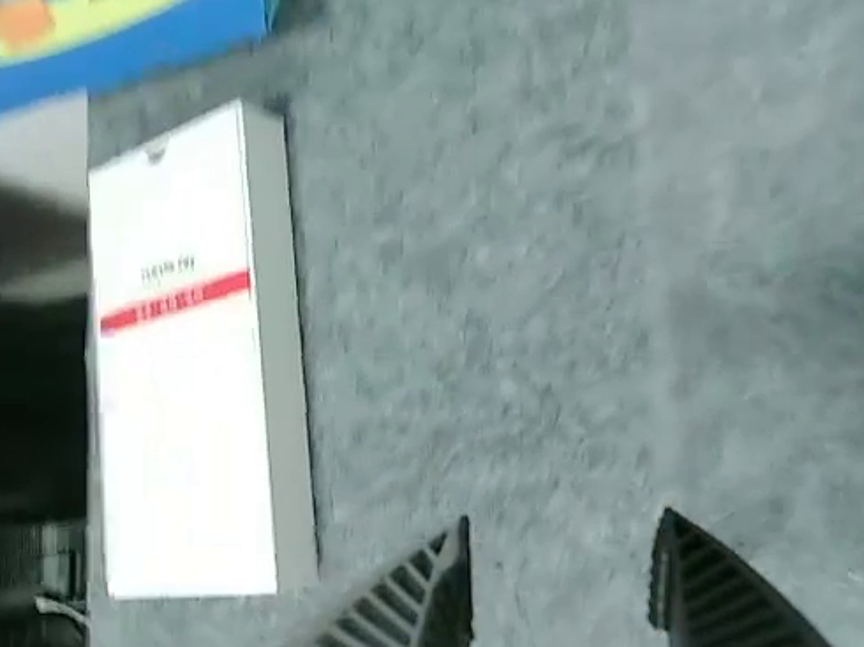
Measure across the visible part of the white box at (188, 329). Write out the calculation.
Physical span ≈ 17.8 cm
Opposite edges: (173, 128), (208, 596)
Span in the image = sqrt((208 - 173)^2 + (596 - 128)^2) = 469 px
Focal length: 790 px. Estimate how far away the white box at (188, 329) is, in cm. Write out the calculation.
Depth = focal length * physical span / span in the image = 790 * 17.8 / 469 = 30.0 cm
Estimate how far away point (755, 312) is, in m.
0.219
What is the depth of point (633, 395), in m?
0.236
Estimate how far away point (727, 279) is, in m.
0.223
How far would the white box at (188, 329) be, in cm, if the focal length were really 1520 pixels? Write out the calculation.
Depth = focal length * physical span / span in the image = 1520 * 17.8 / 469 = 57.7 cm
